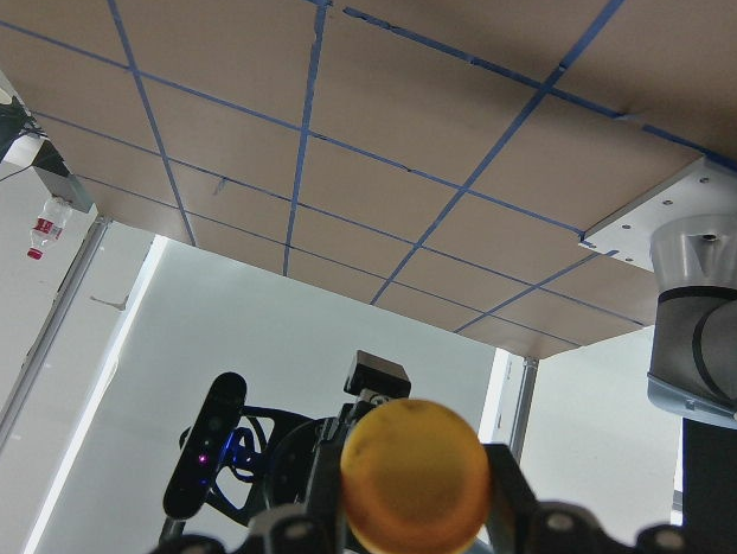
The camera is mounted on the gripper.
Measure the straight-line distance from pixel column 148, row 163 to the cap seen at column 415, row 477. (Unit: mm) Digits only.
966

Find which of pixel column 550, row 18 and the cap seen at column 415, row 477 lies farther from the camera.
pixel column 550, row 18

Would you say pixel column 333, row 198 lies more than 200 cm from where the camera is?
No.

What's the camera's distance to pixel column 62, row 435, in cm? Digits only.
220.7

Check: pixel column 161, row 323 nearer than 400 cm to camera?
Yes.

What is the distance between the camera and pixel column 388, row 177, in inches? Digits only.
32.0

